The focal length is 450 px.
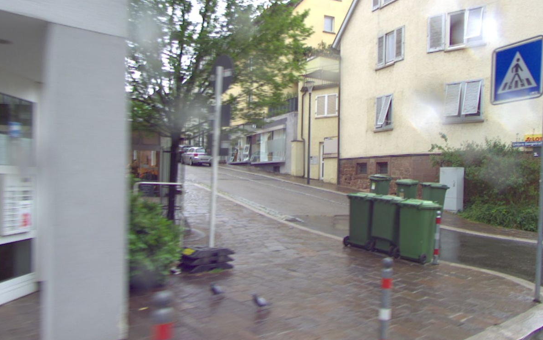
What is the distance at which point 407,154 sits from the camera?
750 inches

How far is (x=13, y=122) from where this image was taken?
17019mm

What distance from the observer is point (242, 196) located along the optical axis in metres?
16.7

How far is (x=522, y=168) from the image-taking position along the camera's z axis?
14.1 meters

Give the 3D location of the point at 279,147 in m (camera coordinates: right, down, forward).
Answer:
(0.52, -1.36, 29.58)

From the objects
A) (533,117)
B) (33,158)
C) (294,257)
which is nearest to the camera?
(294,257)

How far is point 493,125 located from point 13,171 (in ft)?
59.0

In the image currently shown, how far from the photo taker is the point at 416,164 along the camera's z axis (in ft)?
61.1

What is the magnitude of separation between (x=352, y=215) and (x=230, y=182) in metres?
12.8

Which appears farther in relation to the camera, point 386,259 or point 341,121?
point 341,121

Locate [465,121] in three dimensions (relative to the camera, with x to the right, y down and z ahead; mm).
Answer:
(7258, -1727, 17537)

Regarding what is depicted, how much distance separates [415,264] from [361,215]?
1457mm

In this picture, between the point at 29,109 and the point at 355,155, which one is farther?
the point at 355,155

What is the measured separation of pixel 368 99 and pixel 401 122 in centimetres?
258

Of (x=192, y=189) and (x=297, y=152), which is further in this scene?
(x=297, y=152)

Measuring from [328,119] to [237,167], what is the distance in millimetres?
8136

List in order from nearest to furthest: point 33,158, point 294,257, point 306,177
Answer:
1. point 294,257
2. point 33,158
3. point 306,177

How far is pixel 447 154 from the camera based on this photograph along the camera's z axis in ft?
53.4

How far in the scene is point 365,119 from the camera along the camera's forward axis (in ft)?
71.1

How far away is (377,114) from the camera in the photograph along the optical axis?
68.2ft

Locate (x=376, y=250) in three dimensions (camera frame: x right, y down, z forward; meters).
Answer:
(1.96, 1.46, 8.61)

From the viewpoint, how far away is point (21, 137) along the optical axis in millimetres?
16579

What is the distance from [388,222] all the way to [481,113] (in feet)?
35.4
